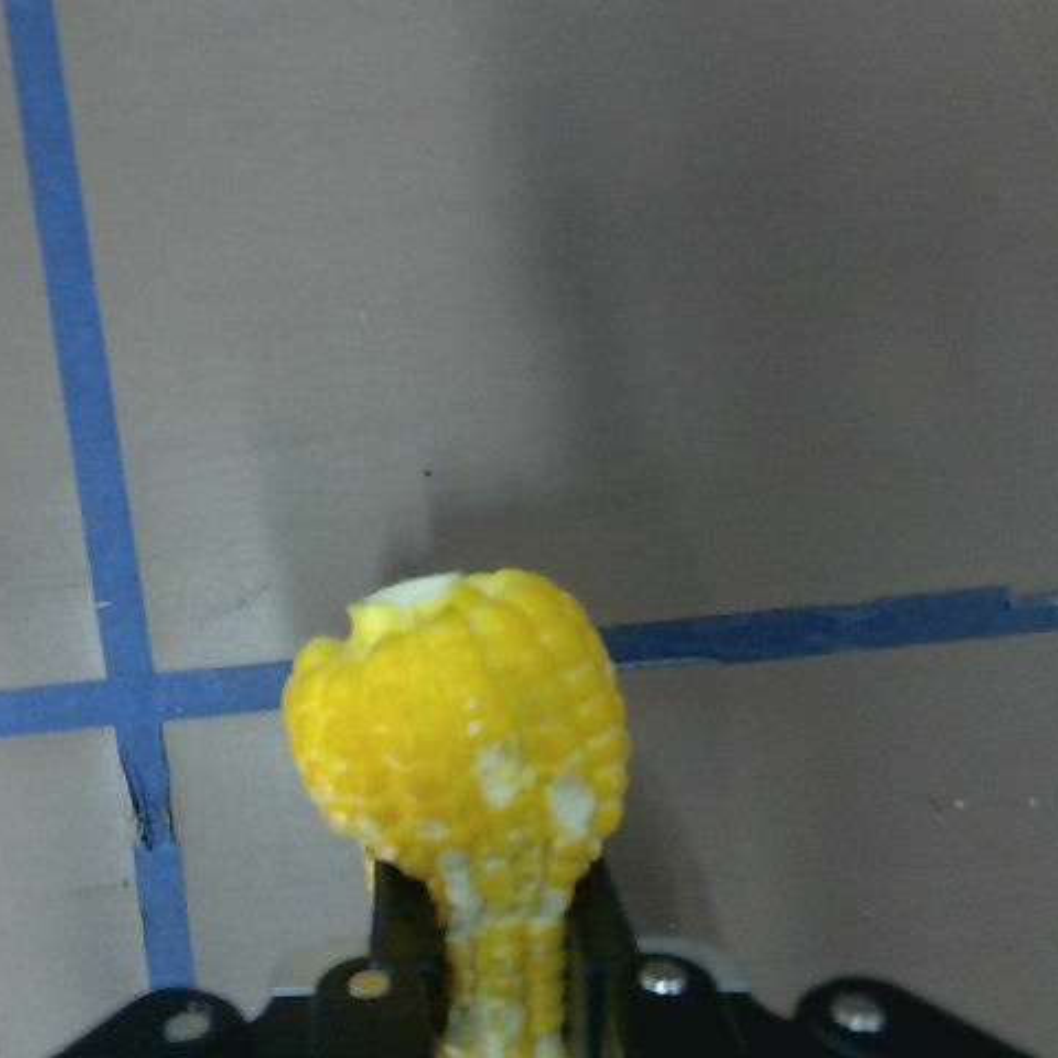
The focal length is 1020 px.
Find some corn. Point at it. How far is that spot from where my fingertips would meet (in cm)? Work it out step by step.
Where the fingertips would meet: pixel (484, 899), depth ≈ 16.0 cm
Corn: pixel (459, 743), depth ≈ 13.3 cm
Forward = object depth - fingertip depth = 13.3 - 16.0 = -2.7 cm
Right of the fingertips ≈ -0.5 cm
Down from the fingertips ≈ -3.0 cm
Total distance = √(forward² + right² + down²) = √((-2.7)² + (-0.5)² + (-3.0)²) = 4.1 cm
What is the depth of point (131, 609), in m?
0.207
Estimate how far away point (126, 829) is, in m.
0.211
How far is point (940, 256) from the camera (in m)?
0.194
